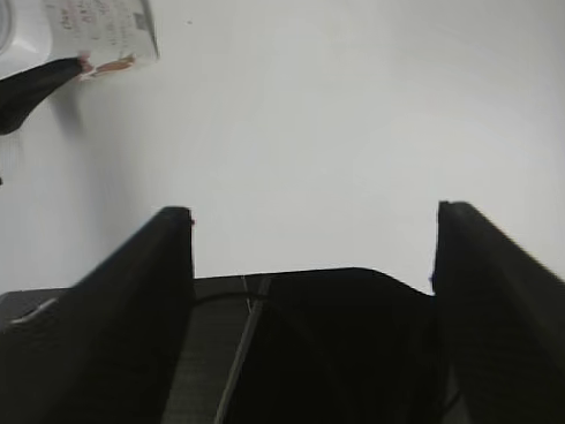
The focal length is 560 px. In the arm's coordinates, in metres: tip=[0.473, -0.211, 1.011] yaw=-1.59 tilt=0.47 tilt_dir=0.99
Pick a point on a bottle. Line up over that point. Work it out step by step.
Bottle: pixel (58, 16)
Where the gripper would land: (460, 107)
Gap right in the picture ~ -0.203 m
Gap up in the picture ~ 0.051 m
Picture right, in the arm's axes = (cos(yaw), sin(yaw)) = (cos(-1.59), sin(-1.59)) = (-0.019, -1.000)
Picture up, in the arm's axes = (-sin(yaw), cos(yaw)) = (1.000, -0.019)
Move = gap right * picture right + gap up * picture up = -0.203 * (-0.019, -1.000) + 0.051 * (1.000, -0.019) = (0.055, 0.202) m
New position = tip + move = (0.473, -0.211) + (0.055, 0.202) = (0.528, -0.009) m
Length of the move = sqrt(0.055**2 + 0.202**2) = 0.209 m
Lined up before moving (within 0.02 m)? 0.209 >= 0.02, so no
